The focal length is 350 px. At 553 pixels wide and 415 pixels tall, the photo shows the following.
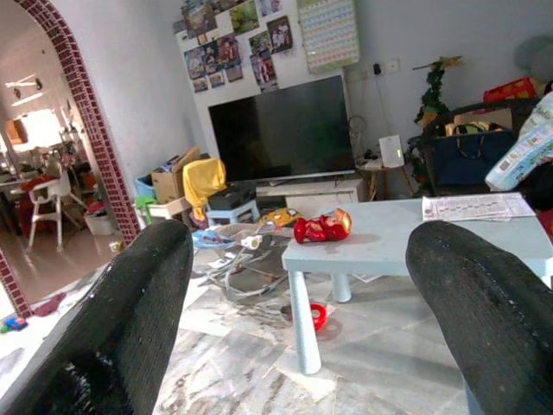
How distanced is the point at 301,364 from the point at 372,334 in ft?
1.003

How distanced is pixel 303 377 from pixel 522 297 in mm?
1268

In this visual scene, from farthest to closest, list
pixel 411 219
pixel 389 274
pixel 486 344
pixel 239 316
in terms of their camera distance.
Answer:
pixel 239 316
pixel 411 219
pixel 389 274
pixel 486 344

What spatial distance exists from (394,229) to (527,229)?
35.1 cm

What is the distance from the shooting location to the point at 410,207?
4.137 ft

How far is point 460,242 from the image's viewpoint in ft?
0.269

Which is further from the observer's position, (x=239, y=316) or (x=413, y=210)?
(x=239, y=316)

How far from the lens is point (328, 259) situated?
3.345 ft

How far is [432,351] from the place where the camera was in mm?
1181

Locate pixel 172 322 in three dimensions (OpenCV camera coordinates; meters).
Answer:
(-0.025, 0.027, 0.083)

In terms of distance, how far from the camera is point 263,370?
1.266 metres

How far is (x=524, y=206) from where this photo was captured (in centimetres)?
107.1

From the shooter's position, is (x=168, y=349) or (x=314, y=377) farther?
(x=314, y=377)

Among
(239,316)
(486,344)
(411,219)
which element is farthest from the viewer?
(239,316)

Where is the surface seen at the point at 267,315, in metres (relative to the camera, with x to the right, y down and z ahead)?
(-0.053, 0.476, 1.571)

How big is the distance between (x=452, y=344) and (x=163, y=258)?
7.1cm

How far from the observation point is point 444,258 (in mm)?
82

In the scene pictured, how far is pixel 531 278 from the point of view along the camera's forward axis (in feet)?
0.224

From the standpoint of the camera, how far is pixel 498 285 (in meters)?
0.066

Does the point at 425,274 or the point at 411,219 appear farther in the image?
the point at 411,219

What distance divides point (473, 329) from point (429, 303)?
0.069ft

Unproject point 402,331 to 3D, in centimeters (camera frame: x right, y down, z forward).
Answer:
(45.5, 45.5, 129.7)
